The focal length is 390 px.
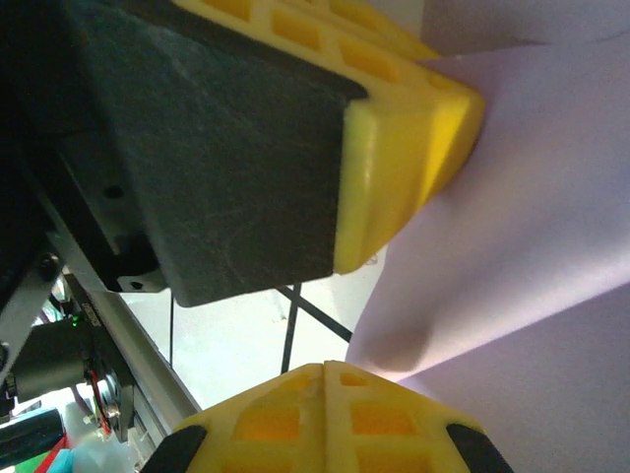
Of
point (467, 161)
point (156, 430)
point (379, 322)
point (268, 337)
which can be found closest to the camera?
point (467, 161)

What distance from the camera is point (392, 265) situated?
0.330 feet

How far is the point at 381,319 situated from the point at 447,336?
0.020 m

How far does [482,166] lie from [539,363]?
0.041 meters

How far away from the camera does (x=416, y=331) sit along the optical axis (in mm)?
97

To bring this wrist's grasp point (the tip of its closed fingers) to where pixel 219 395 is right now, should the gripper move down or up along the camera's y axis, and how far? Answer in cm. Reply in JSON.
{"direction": "down", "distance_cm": 4.1}

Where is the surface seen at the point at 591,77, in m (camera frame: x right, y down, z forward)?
(0.046, -0.027, 0.065)

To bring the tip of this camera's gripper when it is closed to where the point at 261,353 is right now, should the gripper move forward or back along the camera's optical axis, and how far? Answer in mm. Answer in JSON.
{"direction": "forward", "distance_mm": 61}

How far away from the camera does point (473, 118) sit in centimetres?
7.4

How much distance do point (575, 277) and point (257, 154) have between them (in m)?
0.061

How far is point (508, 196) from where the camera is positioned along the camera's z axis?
77 millimetres

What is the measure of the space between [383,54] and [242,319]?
0.123 meters

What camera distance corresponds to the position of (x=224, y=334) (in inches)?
6.93

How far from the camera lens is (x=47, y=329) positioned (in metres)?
0.338

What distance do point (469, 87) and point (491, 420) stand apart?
0.236 ft

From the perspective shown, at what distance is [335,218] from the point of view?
0.208 ft

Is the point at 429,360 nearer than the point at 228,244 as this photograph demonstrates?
No

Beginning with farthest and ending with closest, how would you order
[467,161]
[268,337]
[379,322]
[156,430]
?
[156,430] > [268,337] > [379,322] > [467,161]

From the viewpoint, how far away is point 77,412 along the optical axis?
0.527m

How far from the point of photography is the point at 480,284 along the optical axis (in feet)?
0.274

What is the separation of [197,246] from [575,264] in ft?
0.221

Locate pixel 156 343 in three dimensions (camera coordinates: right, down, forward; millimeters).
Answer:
(-103, 66, 250)

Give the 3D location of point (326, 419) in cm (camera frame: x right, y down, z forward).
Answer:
(0.2, 3.0, 6.5)

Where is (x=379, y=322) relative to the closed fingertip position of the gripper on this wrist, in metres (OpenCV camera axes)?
(0.016, -0.012, 0.013)

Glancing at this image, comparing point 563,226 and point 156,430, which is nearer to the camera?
point 563,226

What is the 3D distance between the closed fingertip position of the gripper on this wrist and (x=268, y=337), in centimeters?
5.9

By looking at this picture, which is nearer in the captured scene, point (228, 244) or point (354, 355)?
point (228, 244)
